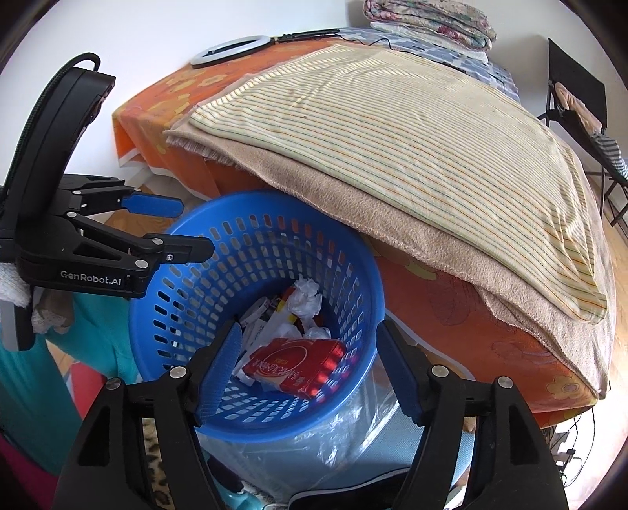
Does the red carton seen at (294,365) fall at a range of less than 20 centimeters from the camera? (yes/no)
No

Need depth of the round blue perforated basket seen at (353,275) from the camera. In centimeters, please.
24.1

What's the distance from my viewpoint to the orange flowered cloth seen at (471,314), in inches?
6.7

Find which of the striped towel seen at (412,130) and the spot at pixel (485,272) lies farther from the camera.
striped towel seen at (412,130)

